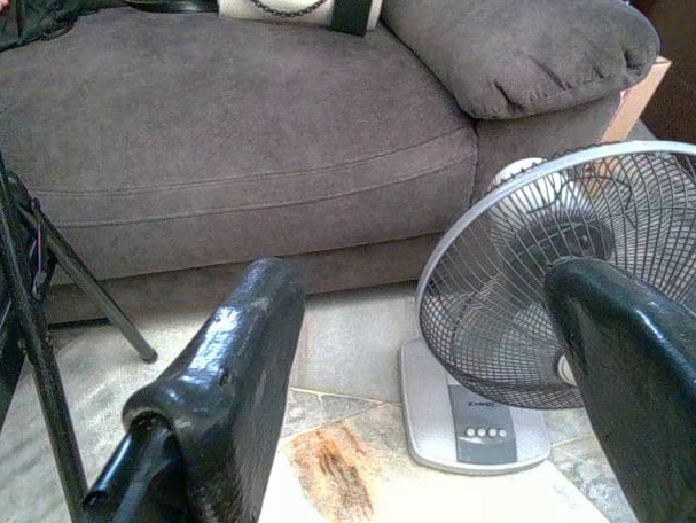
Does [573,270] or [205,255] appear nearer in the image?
[573,270]

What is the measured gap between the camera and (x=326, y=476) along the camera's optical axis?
715 millimetres

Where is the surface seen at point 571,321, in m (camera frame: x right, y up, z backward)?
(0.044, -0.012, -0.090)

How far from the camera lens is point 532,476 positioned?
719 mm

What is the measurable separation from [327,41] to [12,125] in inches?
18.10

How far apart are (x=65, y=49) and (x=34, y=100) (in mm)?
118

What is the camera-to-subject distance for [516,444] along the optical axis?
71.0 centimetres

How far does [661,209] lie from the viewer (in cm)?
46.2

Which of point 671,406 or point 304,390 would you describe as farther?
point 304,390

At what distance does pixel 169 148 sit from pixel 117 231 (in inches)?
5.00

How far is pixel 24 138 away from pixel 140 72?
0.165 metres

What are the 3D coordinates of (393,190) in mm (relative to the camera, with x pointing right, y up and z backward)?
(66, 99, -652)

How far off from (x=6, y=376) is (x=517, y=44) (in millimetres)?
667

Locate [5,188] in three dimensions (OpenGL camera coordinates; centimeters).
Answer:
(-27.7, 5.9, -37.8)

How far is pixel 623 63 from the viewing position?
60.2 cm

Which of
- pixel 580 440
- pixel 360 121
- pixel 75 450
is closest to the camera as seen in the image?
pixel 75 450

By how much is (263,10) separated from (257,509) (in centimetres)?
83.7

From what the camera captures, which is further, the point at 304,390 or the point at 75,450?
the point at 304,390

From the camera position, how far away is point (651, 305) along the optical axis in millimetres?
73

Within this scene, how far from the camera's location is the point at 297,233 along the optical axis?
672 mm

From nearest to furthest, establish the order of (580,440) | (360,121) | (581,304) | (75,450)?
(581,304)
(75,450)
(360,121)
(580,440)

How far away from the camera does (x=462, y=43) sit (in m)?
0.648

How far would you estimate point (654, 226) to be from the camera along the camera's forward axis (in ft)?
1.573
